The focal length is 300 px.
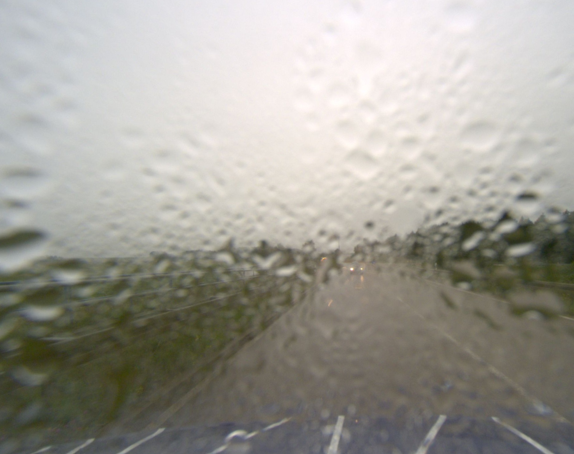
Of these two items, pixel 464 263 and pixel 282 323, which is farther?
pixel 464 263

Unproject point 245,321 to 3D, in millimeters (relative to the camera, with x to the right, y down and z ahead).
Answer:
(-1048, 2461, 7942)

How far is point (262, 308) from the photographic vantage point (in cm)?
878

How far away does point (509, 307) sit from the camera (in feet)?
28.9

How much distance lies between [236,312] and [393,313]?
4756 mm

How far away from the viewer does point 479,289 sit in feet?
42.6

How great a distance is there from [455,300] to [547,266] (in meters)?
84.0

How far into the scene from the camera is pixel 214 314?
22.1 feet

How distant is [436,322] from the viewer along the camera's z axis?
722 cm

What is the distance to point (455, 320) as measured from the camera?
7.32m

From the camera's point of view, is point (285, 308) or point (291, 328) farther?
point (285, 308)

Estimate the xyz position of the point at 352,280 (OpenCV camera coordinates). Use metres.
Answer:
(5.77, 4.59, 25.29)

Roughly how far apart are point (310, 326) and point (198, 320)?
304 cm

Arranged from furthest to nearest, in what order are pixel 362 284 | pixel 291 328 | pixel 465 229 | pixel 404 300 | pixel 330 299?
pixel 465 229 → pixel 362 284 → pixel 330 299 → pixel 404 300 → pixel 291 328

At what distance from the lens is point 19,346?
685 cm

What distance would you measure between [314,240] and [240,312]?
6598 cm

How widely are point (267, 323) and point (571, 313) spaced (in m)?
8.54

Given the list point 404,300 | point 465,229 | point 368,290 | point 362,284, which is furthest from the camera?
point 465,229

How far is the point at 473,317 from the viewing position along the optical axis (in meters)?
7.59

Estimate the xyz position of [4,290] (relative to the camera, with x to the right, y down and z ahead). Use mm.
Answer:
(-5320, 1281, 6781)

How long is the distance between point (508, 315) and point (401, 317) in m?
3.12

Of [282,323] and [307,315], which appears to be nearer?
[282,323]

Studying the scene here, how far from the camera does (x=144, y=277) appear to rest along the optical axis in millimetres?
10703
